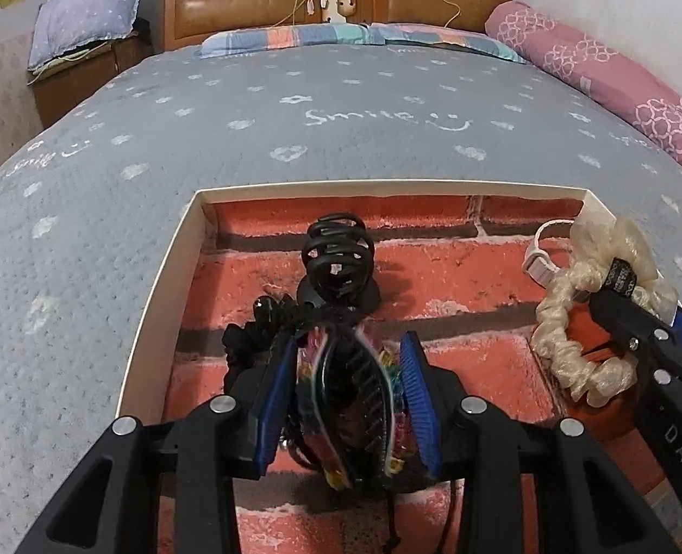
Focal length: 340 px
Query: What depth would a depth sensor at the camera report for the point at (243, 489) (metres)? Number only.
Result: 0.119
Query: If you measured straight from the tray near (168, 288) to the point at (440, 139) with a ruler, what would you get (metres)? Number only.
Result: 0.338
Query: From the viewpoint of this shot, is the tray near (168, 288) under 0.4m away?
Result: yes
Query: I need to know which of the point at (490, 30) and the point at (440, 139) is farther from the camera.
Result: point at (490, 30)
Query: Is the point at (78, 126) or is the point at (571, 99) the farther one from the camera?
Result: point at (571, 99)
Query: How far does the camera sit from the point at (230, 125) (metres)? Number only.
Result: 0.408
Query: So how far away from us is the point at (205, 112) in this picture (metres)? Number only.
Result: 0.460
